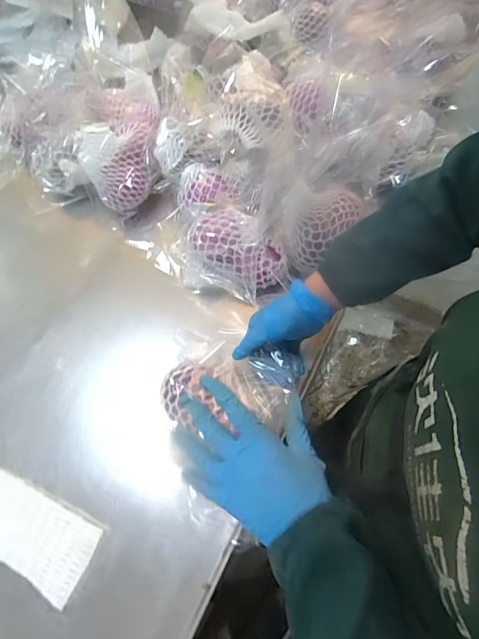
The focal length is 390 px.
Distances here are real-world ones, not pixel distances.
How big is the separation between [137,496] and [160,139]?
52.7 centimetres

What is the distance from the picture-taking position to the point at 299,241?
0.538 metres

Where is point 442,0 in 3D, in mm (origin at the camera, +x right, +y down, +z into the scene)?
(354, -562, 631)

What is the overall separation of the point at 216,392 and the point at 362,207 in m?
0.375

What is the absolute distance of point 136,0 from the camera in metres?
0.883

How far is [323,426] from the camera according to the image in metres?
1.255

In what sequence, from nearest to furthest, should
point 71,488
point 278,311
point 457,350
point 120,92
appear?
point 457,350
point 278,311
point 71,488
point 120,92

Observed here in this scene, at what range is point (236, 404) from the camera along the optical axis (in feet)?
1.208

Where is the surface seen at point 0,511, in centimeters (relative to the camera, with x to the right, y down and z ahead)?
(-29.4, 23.0, 49.6)

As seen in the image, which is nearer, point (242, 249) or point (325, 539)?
point (325, 539)

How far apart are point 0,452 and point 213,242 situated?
0.407 meters

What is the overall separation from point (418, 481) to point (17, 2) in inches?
49.73

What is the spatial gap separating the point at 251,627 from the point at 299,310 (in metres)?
0.534

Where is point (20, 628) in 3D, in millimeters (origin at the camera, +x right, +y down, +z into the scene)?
(-244, 336, 462)

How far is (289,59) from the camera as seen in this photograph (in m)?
0.652

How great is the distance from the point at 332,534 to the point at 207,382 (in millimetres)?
157

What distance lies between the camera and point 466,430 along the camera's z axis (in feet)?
0.846

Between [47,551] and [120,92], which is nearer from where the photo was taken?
[47,551]

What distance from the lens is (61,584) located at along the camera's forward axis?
0.470 m

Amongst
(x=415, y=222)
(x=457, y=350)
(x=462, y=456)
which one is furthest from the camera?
(x=415, y=222)

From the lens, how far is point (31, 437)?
54.7 centimetres

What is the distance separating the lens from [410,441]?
0.340 metres

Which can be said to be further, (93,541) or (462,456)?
(93,541)
